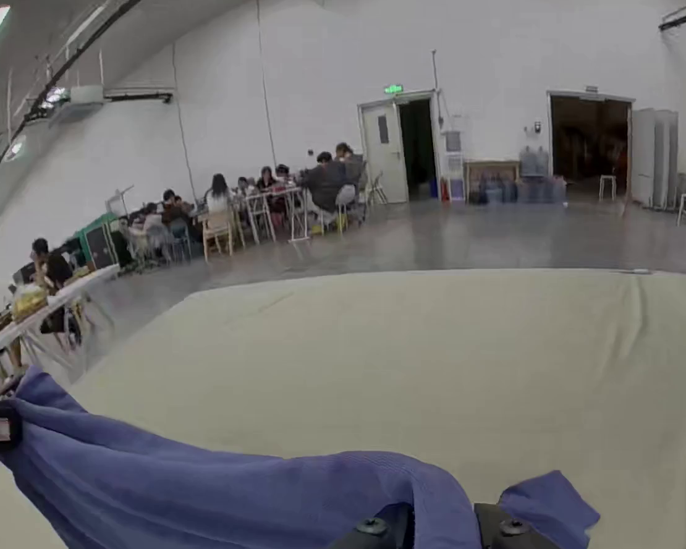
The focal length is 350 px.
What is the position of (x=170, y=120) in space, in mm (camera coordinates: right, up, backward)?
(-4394, 3907, -7841)

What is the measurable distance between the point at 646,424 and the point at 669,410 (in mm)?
58

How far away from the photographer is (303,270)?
348.1cm

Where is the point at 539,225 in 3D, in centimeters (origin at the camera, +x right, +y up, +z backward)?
(233.8, 70.0, -384.8)

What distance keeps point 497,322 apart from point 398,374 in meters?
0.261

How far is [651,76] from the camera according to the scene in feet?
13.926

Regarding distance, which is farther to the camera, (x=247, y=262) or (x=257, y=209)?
(x=257, y=209)

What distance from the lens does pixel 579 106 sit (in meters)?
5.191

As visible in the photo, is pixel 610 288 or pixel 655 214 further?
pixel 655 214

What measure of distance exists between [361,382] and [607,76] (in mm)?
7288

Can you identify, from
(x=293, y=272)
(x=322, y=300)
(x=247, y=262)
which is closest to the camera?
(x=322, y=300)

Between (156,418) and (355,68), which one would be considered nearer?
(156,418)

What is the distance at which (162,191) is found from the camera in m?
8.510

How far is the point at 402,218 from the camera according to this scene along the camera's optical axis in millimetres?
5412

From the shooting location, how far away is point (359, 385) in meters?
0.587

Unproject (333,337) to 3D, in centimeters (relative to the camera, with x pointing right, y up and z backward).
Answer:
(-2.3, -14.0, -78.4)

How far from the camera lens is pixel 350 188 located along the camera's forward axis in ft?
15.804

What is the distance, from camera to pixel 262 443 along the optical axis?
1.637ft

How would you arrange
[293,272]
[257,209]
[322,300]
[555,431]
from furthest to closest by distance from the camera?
[257,209], [293,272], [322,300], [555,431]

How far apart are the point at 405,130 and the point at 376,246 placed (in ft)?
12.151

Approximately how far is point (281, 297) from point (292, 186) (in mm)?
4045

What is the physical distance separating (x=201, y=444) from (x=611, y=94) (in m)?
7.473

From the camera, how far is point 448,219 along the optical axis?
4.873 m
